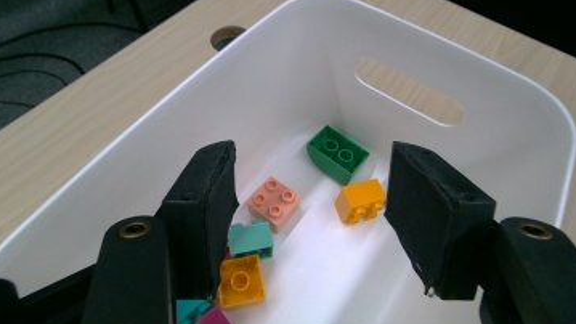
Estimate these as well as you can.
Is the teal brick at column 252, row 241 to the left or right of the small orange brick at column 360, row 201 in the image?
Left.
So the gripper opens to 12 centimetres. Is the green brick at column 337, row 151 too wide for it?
No.
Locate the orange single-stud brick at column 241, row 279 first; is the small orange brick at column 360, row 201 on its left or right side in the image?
Right.
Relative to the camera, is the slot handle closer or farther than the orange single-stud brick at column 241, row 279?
Farther.
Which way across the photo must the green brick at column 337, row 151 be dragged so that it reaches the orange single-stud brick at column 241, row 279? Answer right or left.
Left.
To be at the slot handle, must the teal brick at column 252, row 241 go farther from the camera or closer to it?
Farther.
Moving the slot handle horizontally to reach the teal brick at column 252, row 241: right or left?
Left.
